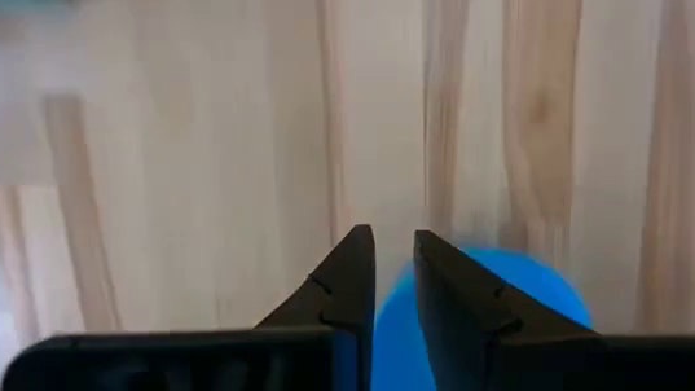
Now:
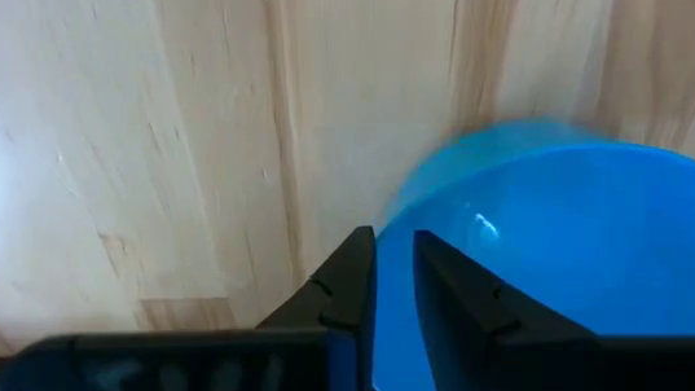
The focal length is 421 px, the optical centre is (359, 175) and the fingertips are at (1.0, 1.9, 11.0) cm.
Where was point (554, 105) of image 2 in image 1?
[485, 230]
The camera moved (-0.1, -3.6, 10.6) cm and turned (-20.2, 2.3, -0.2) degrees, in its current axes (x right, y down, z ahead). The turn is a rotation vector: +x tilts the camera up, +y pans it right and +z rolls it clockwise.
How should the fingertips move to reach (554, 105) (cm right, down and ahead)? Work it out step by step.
Match in image 1: (485, 230)
Lens distortion: small
Without the rotation = (485, 230) rotated by (20.2, -2.3, 0.2) degrees = (469, 80)
Disparity in x = 469 − 554 = -85 px
Pixels from centre = 469 − 359 = 110 px
Depth = (focal length × move right − pixels from centre × move ahead) / disparity = (421 × (-0.1) − 110 × 10.6) / (-85) = (-42.1 − 1166) / (-85) = -1208.1 / (-85) = 14.2 cm
Right of the camera = (x − centre x) × depth / focal length = (554 − 359) × 14.2 / 421 = 6.6 cm
Down from the camera = (y − centre y) × depth / focal length = (105 − 175) × 14.2 / 421 = -2.4 cm
From the fingertips = (right, down, depth) − fingertips = (6.6, -2.4, 14.2) − (1.0, 1.9, 11.0) = (5.6, -4.3, 3.2) cm
Between the fingers? no
